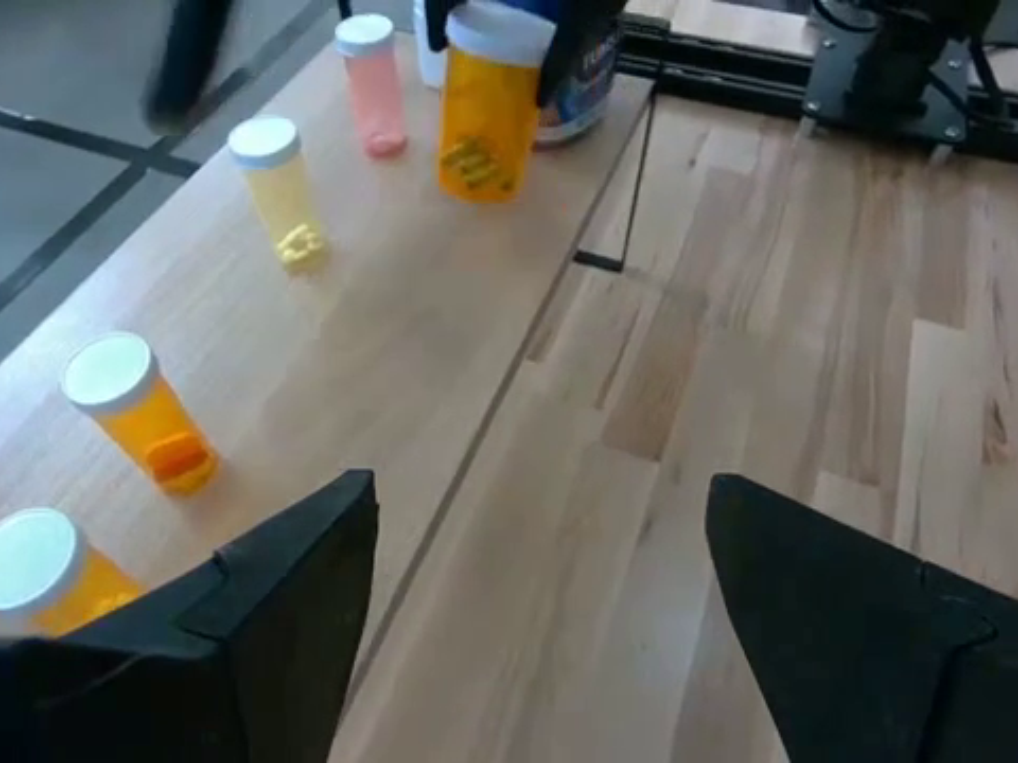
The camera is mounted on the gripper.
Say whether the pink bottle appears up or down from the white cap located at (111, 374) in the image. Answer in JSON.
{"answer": "up"}
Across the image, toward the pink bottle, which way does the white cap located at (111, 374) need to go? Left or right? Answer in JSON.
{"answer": "right"}
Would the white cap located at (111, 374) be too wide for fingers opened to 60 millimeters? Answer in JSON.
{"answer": false}
